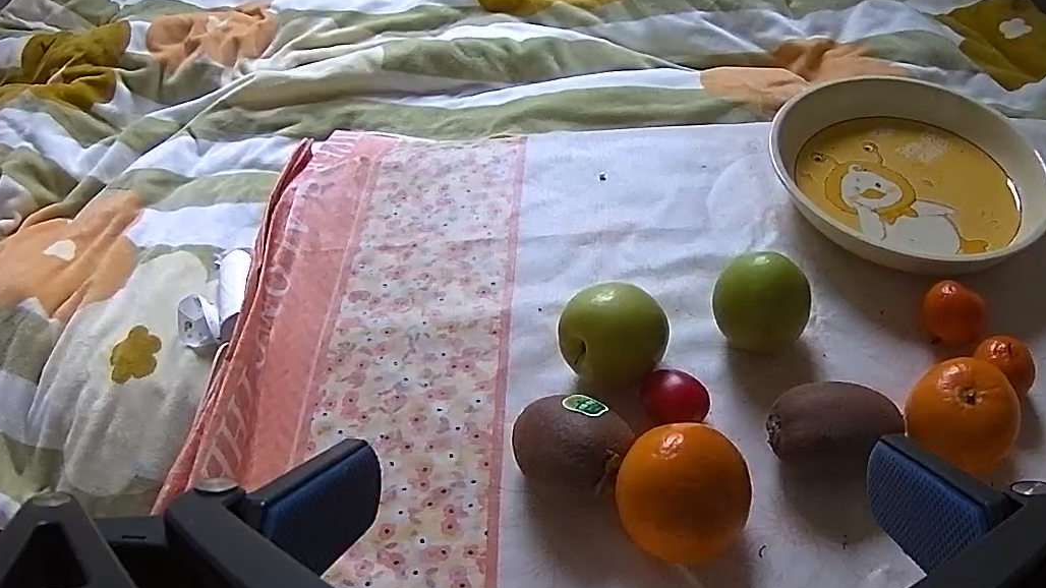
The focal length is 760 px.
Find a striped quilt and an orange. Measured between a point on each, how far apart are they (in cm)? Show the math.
Striped quilt: at (4, 349), depth ≈ 63.1 cm
Orange: at (683, 491), depth ≈ 30.2 cm
Offset across the image ≈ 70.8 cm
Depth offset = 63.1 - 30.2 = 32.9 cm
Straight-line distance = sqrt(offset across the image^2 + depth offset^2) = sqrt(70.8^2 + 32.9^2) = 78.1 cm
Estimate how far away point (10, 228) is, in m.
0.75
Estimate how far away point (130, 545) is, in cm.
8.0
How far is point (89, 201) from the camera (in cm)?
84.7
